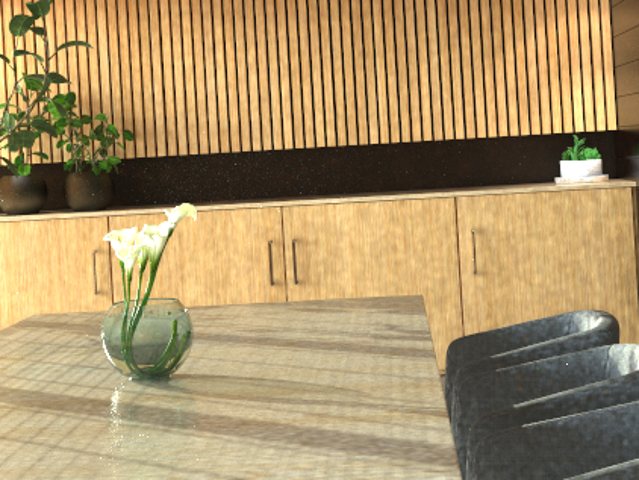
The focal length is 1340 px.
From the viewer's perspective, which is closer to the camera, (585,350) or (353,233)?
(585,350)

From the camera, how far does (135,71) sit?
1005cm

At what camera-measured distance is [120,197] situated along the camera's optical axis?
1033 centimetres

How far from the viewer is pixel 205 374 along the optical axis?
4.31m

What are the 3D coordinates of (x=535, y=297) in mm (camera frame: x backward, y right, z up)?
(-9412, 1501, -395)

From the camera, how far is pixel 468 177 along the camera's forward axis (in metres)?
10.2

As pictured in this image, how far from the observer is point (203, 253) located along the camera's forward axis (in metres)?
9.51

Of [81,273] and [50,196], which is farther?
[50,196]

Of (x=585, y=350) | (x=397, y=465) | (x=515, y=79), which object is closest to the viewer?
(x=397, y=465)

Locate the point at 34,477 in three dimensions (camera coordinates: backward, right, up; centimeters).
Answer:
(-304, -64, -53)

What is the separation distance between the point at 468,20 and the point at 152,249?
20.7 ft

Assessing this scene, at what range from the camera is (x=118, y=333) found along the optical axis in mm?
4179

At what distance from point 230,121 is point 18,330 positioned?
4538 mm

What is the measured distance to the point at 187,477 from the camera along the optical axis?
2956mm

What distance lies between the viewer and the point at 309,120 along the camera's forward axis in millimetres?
10007

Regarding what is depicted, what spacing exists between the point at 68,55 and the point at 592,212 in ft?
13.3

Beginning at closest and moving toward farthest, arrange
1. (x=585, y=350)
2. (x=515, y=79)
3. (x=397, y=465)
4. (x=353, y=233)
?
(x=397, y=465) < (x=585, y=350) < (x=353, y=233) < (x=515, y=79)

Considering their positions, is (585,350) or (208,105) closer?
(585,350)

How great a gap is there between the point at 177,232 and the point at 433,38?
2.38 m

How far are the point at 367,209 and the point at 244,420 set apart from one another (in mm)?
5947

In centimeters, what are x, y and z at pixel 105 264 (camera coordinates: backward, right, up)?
(-955, -152, -17)

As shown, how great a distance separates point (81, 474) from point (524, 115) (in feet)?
24.0

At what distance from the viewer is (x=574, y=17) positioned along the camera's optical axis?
985 cm
